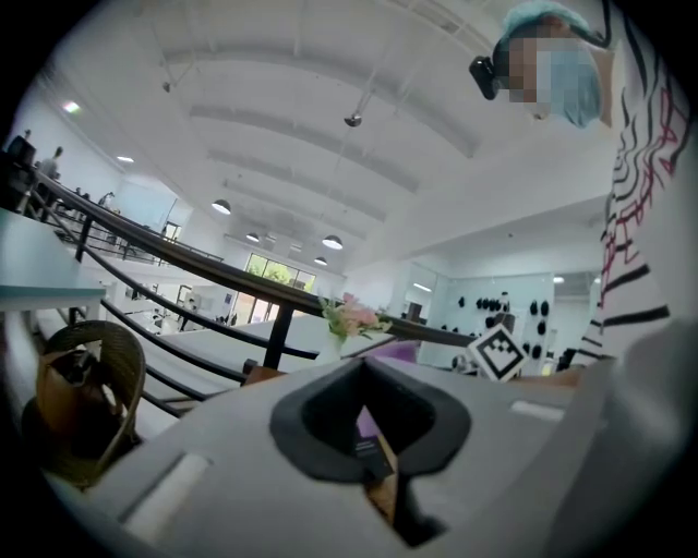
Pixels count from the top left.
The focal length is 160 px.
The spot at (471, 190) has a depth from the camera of 1963 millimeters.
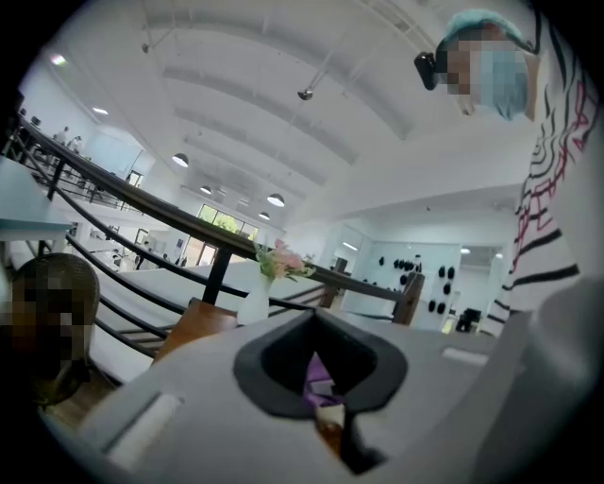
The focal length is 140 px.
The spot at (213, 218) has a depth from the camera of 5954 millimeters.
